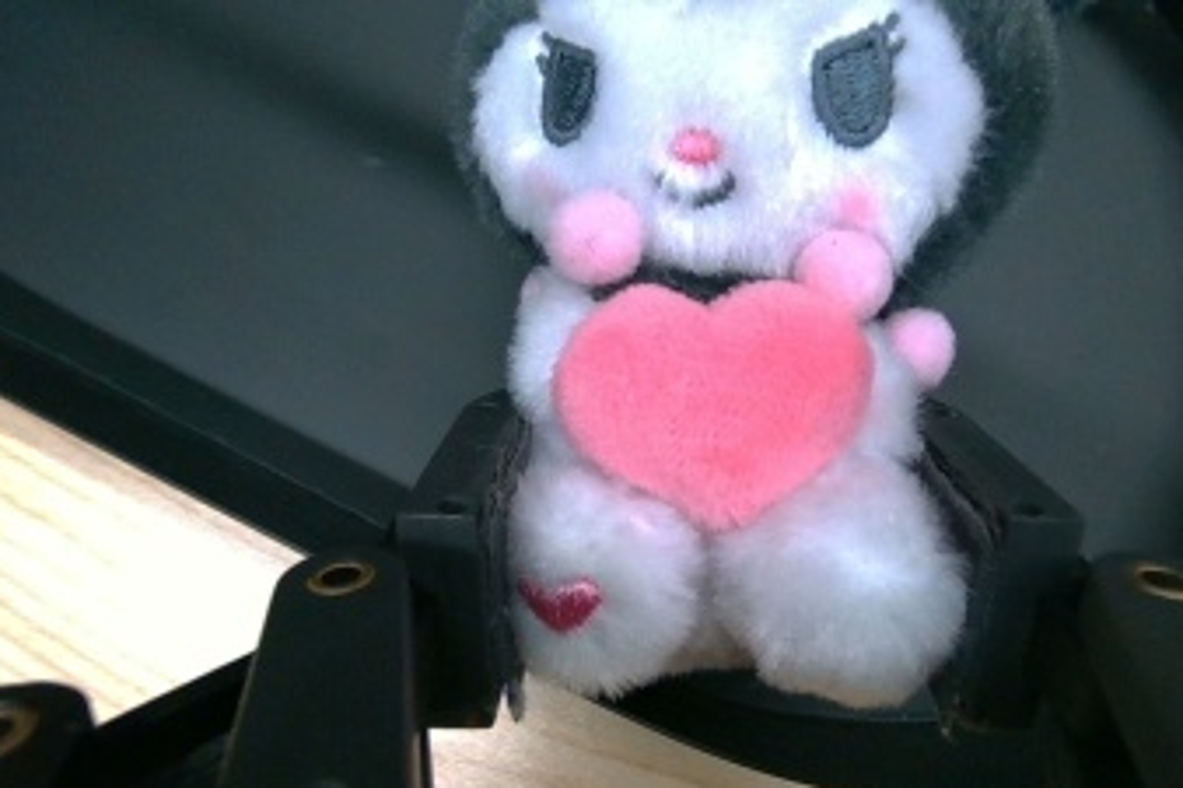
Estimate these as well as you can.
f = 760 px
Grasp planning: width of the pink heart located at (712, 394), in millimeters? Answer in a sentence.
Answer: The pink heart located at (712, 394) has a width of 24 mm.
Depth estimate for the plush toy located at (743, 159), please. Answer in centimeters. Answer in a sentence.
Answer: Along the camera's viewing axis, the plush toy located at (743, 159) is 7.0 cm out.
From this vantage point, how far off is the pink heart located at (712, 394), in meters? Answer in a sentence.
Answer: From the viewpoint of this photo, the pink heart located at (712, 394) is 0.066 m away.
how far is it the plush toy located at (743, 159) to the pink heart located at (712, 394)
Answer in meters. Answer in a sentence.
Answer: The plush toy located at (743, 159) and the pink heart located at (712, 394) sit about 0.022 m from each other.
